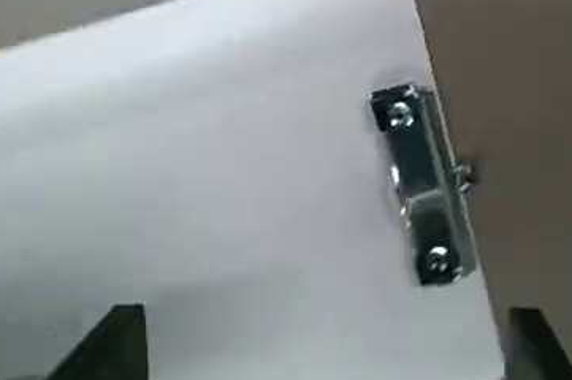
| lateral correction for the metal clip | right |
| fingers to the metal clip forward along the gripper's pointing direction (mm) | 126 |
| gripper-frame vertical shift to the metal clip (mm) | 6 up |
